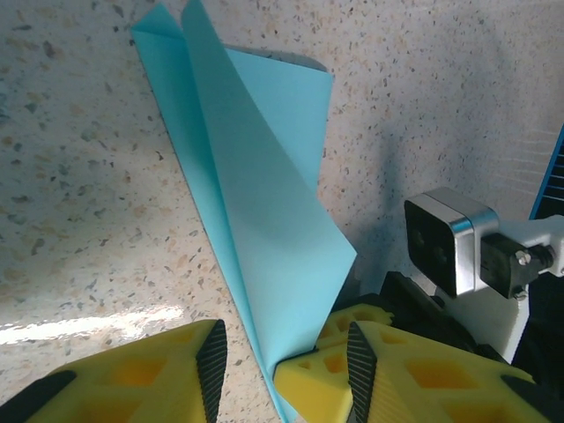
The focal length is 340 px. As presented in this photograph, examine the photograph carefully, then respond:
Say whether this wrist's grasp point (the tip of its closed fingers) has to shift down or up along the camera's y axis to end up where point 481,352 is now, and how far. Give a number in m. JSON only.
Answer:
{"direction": "down", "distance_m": 0.034}

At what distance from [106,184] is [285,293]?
0.262 ft

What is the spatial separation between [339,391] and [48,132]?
142 mm

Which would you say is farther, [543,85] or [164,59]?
[543,85]

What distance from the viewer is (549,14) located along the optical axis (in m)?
0.332

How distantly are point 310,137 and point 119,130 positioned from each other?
0.082 metres

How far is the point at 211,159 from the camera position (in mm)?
123

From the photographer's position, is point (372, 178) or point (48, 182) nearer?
point (48, 182)

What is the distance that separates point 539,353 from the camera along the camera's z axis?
18.3 centimetres

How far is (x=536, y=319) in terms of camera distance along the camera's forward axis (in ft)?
0.683

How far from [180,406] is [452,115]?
0.850 ft

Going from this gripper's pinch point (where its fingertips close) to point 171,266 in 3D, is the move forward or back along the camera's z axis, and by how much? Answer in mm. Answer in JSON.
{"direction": "forward", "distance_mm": 33}

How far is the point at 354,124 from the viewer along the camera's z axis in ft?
0.576

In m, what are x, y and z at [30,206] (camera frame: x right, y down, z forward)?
(-0.068, -0.001, 0.091)

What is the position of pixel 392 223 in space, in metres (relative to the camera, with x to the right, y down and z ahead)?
(0.075, 0.008, 0.232)

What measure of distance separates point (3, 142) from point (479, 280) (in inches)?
7.03

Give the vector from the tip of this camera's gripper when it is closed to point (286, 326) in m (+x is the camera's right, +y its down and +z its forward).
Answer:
(0.001, 0.018, 0.061)

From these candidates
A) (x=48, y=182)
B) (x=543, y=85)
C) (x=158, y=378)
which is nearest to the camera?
(x=158, y=378)

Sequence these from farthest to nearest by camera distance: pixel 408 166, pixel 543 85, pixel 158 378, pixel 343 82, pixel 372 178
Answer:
pixel 543 85 > pixel 408 166 > pixel 372 178 > pixel 343 82 > pixel 158 378

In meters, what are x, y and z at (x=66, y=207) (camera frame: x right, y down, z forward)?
(-0.062, -0.001, 0.097)

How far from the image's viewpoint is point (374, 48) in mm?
169

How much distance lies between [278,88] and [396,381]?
111mm

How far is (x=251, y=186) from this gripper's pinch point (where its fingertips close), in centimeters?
5.2

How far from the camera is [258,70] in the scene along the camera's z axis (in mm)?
127

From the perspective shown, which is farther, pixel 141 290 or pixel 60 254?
pixel 141 290

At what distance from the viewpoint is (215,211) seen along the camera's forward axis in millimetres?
131

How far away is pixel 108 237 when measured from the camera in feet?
0.353
